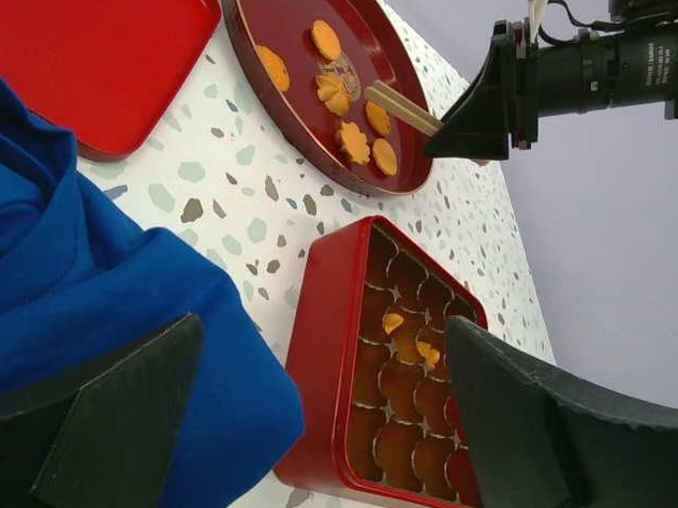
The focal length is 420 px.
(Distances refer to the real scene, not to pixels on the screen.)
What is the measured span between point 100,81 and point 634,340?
80.8 cm

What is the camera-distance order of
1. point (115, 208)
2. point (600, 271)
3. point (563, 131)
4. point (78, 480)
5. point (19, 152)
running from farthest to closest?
point (563, 131) > point (600, 271) > point (115, 208) > point (19, 152) > point (78, 480)

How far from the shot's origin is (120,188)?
23.1 cm

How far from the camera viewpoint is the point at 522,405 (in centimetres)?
8.6

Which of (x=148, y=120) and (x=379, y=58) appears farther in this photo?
(x=379, y=58)

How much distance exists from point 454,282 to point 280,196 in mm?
171

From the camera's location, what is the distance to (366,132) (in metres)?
0.449

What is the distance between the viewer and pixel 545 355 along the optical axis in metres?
0.688

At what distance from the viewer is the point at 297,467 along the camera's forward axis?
23.7cm

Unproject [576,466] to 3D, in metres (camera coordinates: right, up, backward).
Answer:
(0.039, -0.035, -0.066)

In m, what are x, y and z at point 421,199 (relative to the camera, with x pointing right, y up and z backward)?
(0.100, 0.066, -0.508)

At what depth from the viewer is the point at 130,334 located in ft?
0.500

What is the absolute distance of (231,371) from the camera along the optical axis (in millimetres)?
159

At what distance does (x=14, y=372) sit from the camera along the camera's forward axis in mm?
128

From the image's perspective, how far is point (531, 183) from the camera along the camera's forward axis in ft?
2.697

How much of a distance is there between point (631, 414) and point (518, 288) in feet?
2.196

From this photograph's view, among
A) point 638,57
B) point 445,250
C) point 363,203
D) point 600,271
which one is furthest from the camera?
point 600,271

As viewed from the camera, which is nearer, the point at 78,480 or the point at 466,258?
the point at 78,480

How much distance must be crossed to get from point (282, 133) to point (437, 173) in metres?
0.286

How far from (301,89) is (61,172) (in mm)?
252

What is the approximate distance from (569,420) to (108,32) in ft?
0.991

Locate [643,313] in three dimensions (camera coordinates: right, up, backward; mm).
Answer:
(507, -99, -680)

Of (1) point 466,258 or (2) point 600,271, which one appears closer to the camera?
(1) point 466,258
